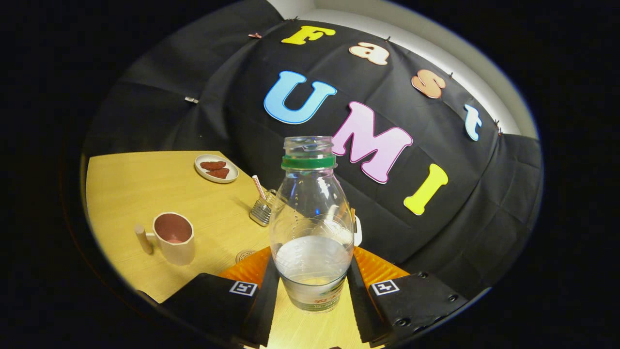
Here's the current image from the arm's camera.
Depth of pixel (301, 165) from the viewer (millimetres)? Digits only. 83
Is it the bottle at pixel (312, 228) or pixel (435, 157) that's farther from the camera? pixel (435, 157)
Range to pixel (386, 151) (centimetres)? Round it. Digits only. 67
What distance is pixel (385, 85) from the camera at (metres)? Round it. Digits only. 0.62
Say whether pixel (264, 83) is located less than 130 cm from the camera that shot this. yes
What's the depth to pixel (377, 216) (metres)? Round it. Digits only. 0.72
